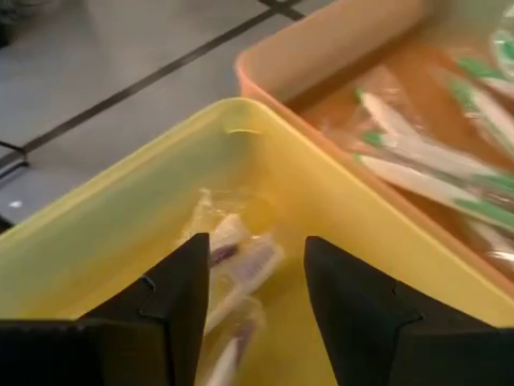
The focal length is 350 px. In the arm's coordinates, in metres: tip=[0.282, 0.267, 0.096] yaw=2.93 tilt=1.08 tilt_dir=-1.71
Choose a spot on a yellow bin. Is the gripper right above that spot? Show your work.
Yellow bin: pixel (95, 257)
Going straight down, the gripper lands at: (267, 335)
Gap right in the image ~ -0.087 m
Gap up in the image ~ 0.041 m
Image right, in the arm's axes = (cos(yaw), sin(yaw)) = (cos(2.93), sin(2.93)) = (-0.978, 0.210)
Image up, in the arm's axes = (-sin(yaw), cos(yaw)) = (-0.210, -0.978)
Move = gap right * image right + gap up * image up = -0.087 * (-0.978, 0.210) + 0.041 * (-0.210, -0.978) = (0.076, -0.058) m
Target = tip + move = (0.282, 0.267) + (0.076, -0.058) = (0.358, 0.209) m
Distance to move = sqrt(0.076**2 + (-0.058)**2) = 0.096 m
Lined up (within 0.02 m)? 0.096 >= 0.02, so no
